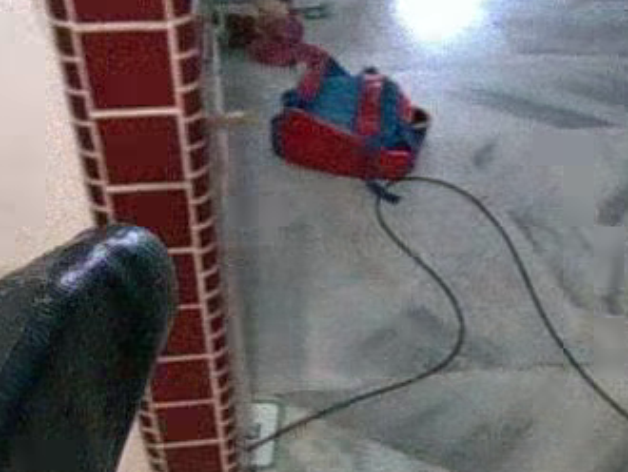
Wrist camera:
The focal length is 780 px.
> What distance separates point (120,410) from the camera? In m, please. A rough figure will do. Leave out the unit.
0.09
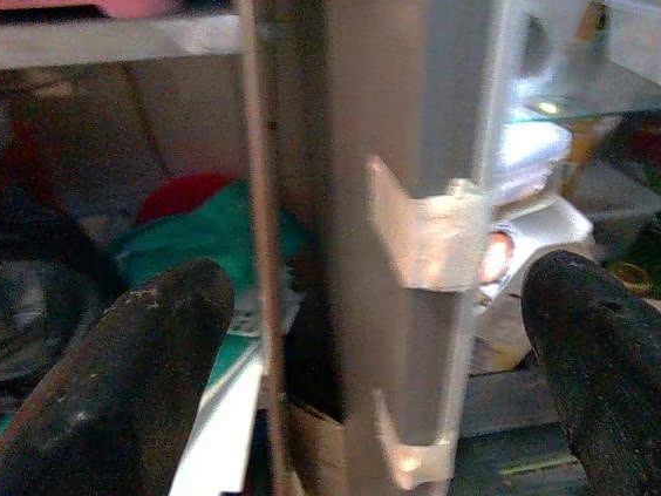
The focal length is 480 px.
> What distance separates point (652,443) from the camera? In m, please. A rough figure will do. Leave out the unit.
0.06
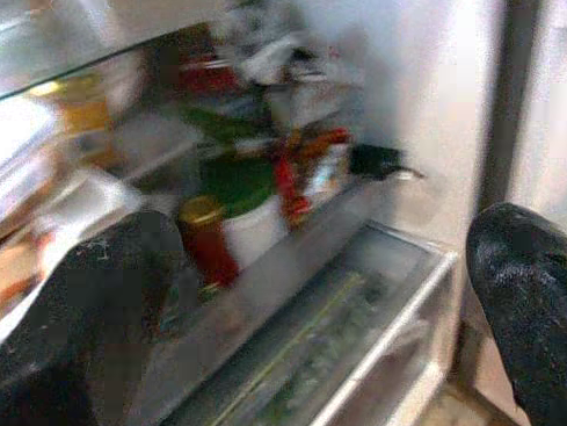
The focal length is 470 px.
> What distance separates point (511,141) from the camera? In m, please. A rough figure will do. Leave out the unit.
0.49
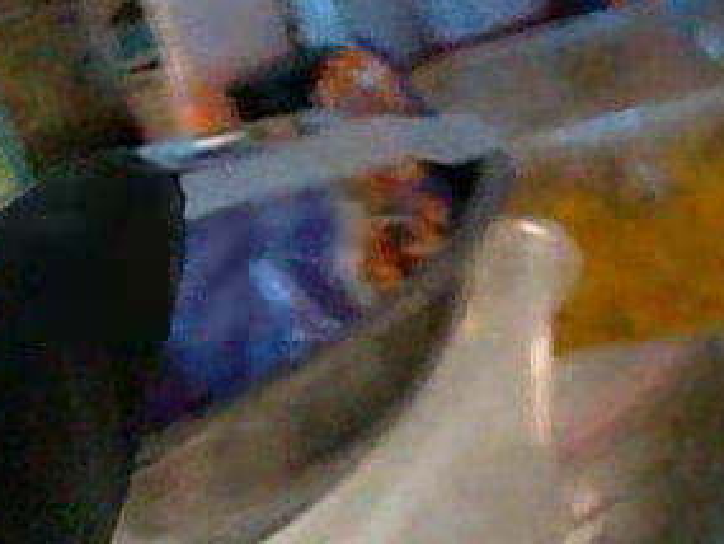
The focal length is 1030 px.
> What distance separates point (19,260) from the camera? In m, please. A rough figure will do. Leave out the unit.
0.08
